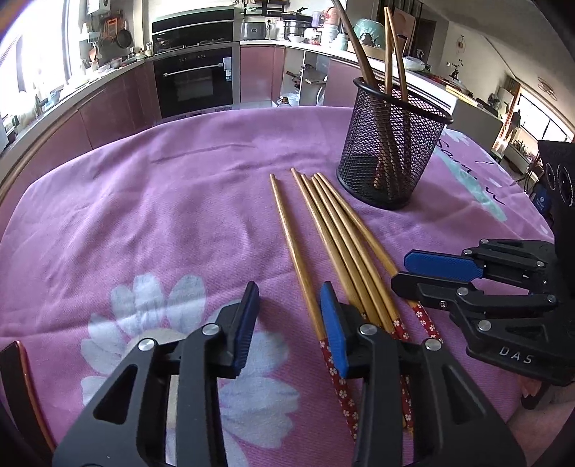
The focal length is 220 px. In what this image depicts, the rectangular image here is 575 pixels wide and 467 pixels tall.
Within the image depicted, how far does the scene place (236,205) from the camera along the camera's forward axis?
0.17m

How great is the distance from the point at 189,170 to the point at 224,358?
181 millimetres

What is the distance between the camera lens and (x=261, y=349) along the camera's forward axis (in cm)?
10.6

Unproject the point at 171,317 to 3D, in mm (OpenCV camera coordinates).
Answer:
(-68, 49, 110)

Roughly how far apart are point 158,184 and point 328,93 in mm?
1306

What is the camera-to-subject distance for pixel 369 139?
0.15 metres

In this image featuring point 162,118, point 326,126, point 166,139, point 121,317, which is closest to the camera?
point 121,317

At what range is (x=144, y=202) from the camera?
164mm

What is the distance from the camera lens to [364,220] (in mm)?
172

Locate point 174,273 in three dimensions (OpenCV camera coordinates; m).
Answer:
(-0.073, 0.026, 0.128)

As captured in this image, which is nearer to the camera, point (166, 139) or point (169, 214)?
point (169, 214)

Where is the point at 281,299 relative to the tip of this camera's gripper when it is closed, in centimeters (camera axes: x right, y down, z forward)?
(-0.4, 0.4, -0.4)

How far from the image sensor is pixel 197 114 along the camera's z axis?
1909 millimetres

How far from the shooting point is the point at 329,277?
137 millimetres

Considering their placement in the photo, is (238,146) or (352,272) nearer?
(352,272)

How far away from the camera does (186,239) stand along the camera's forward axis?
145mm

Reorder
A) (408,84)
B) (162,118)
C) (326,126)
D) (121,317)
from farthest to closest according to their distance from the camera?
(162,118)
(408,84)
(326,126)
(121,317)

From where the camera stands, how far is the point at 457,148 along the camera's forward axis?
0.32m

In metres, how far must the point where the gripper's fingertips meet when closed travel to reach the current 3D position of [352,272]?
0.04

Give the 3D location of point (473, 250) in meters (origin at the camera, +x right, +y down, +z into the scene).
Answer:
(0.135, 0.013, 0.119)

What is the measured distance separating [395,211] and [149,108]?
228.9cm

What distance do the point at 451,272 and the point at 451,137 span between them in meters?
0.41

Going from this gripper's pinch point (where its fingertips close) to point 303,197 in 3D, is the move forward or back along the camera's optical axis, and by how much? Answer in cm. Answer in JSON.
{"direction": "forward", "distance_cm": 5.2}

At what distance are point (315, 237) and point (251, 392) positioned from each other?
0.360 ft

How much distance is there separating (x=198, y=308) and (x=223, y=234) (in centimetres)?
5.6

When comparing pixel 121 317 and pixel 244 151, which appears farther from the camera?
pixel 244 151

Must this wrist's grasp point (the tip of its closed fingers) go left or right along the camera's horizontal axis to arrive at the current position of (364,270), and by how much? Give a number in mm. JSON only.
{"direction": "right", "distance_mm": 50}
